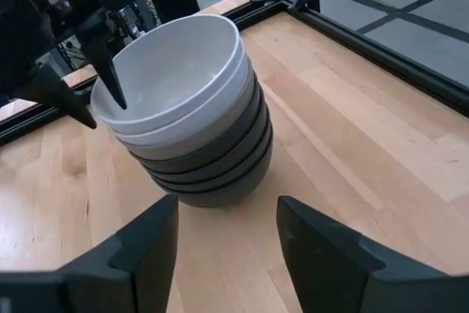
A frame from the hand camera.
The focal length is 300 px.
Operator: What is the lateral distance, with direction, from the gripper tips to the dark bowl seen at 182,164?
a. right by 1.2 in
b. left by 1.2 in
Robot: b
Operator: What's the approach-axis offset to the dark bowl seen at 182,164 from the fingertips?
a. 6.1 in
b. 9.9 in
c. 16.1 in
d. 3.8 in
Robot: a
Operator: how far up or down should you move the gripper, in its own frame, to line up on the top white bowl seen at 176,65?
a. down by 1.4 in
b. up by 1.4 in
Robot: b
Operator: Is the black bowl seen at 221,197 within a radius of 4.7 in around the gripper fingertips?
a. No
b. Yes
Robot: a
